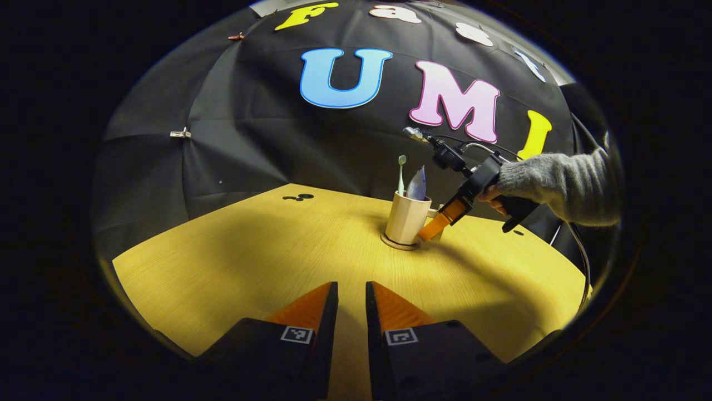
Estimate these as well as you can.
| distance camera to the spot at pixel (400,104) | 0.489 metres |
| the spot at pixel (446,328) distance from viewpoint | 0.063 metres |
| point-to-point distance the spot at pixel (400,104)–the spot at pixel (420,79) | 0.140 metres |
